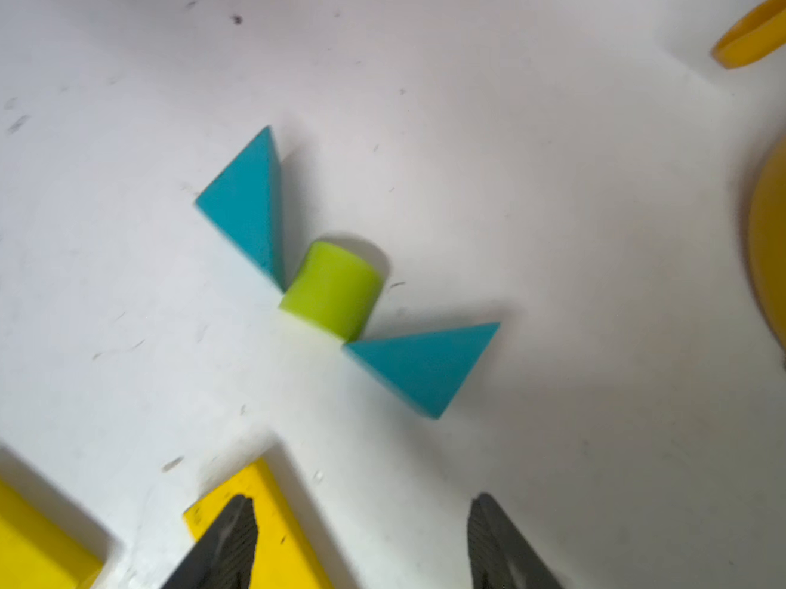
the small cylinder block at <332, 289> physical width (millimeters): 33
